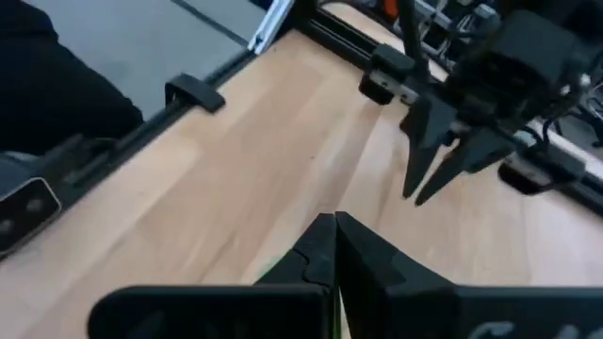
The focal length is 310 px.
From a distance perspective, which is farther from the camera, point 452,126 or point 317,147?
point 317,147

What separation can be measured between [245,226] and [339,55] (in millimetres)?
318

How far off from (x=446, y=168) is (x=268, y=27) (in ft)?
0.97

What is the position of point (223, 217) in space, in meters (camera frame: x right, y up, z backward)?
(-0.067, -0.040, -0.257)

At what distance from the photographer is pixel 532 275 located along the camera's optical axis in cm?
34.6

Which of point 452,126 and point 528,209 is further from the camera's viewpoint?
point 528,209

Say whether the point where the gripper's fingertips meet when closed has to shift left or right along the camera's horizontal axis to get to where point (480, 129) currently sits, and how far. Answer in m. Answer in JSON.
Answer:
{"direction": "right", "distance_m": 0.120}

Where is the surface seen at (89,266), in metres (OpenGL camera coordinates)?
(-0.146, -0.065, -0.205)

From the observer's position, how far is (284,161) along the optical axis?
31.3 cm

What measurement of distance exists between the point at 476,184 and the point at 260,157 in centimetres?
29.1

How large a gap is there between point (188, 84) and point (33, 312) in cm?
22.6

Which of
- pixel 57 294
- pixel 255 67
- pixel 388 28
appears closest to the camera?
pixel 57 294

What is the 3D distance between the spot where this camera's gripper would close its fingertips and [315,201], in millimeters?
190

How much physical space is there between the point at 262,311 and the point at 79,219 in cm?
24.4

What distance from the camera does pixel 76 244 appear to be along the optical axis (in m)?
0.21

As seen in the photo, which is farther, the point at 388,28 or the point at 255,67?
the point at 388,28

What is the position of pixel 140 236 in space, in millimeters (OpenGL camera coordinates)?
(-122, -49, -226)

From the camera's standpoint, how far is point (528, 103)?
0.698 ft

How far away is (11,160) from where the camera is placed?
0.580 feet

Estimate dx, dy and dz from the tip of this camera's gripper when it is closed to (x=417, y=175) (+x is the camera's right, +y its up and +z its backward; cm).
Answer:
(7.5, 1.5, -11.8)

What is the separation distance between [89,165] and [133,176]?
33 mm

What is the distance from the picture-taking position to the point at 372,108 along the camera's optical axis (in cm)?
41.6

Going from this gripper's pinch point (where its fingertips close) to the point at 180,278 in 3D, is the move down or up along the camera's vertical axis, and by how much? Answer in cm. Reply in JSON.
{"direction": "down", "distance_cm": 6.0}

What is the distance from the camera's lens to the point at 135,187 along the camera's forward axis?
0.24 meters

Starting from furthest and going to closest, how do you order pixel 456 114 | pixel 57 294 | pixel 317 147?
pixel 317 147, pixel 456 114, pixel 57 294

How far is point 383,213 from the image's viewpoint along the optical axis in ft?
1.05

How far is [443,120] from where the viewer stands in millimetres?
225
